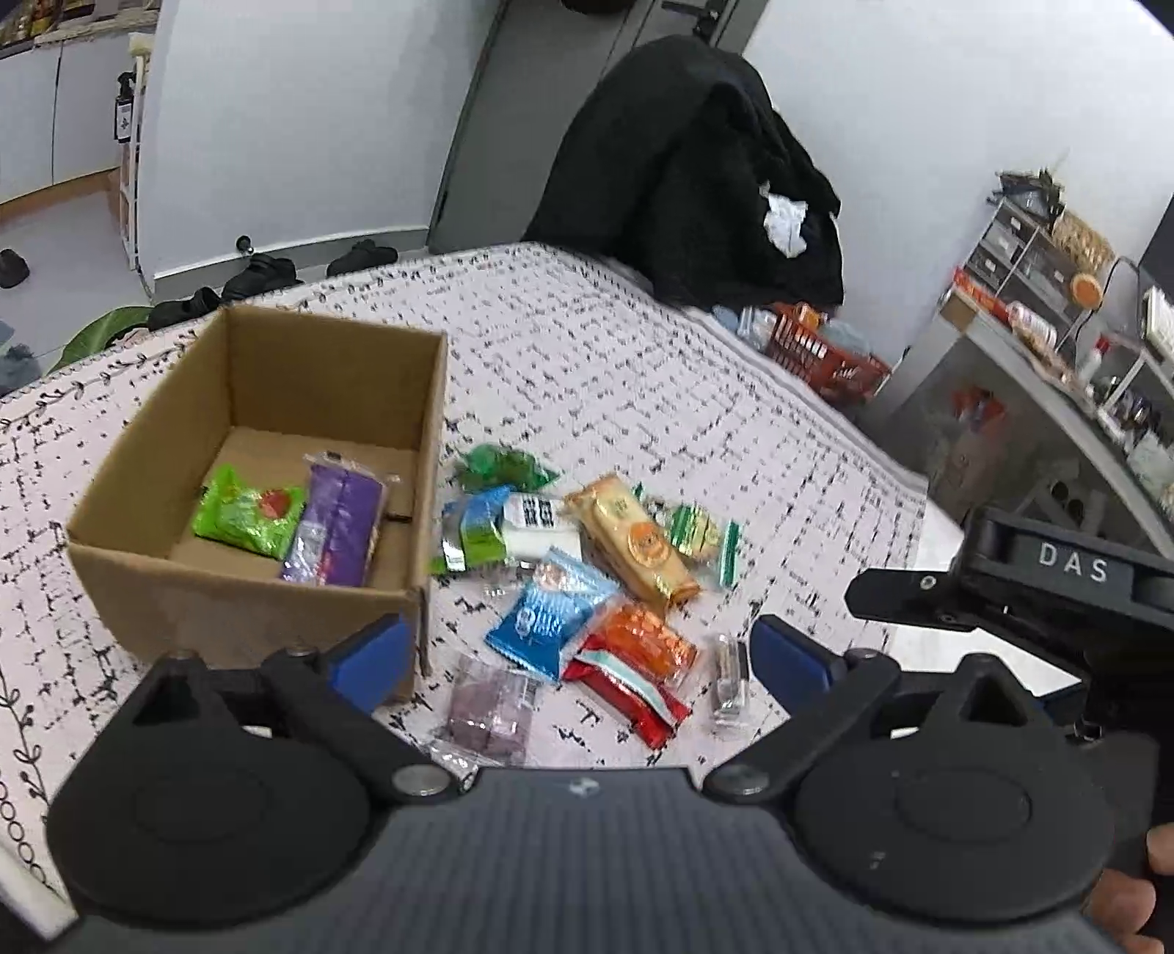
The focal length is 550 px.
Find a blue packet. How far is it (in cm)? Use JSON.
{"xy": [556, 604], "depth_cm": 28.4}
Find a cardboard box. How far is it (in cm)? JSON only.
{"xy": [266, 389], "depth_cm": 31.3}
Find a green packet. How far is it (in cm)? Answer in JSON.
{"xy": [238, 514], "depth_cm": 25.9}
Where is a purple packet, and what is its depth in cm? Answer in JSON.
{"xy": [332, 548], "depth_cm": 25.0}
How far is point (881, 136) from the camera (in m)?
0.748
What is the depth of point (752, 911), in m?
0.038
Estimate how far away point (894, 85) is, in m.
0.681
